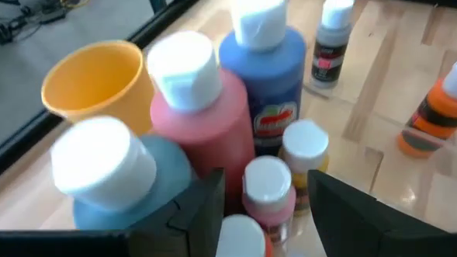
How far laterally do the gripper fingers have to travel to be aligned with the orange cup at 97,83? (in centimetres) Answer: Left 15 centimetres
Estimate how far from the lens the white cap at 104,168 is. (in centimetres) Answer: Approximately 7 centimetres
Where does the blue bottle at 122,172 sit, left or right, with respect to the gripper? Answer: Left
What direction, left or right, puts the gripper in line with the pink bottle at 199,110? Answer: Left
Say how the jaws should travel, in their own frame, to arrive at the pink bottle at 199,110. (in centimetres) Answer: Left 3 centimetres / up 3 centimetres / forward 1 centimetre
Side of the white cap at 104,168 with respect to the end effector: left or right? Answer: Left
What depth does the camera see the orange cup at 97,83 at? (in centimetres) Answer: Approximately 23 centimetres
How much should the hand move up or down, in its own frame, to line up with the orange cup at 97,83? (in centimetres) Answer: Up 2 centimetres
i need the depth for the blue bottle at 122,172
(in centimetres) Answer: Approximately 8 centimetres
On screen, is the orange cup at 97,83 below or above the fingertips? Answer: Above
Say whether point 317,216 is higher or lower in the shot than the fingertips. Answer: Lower
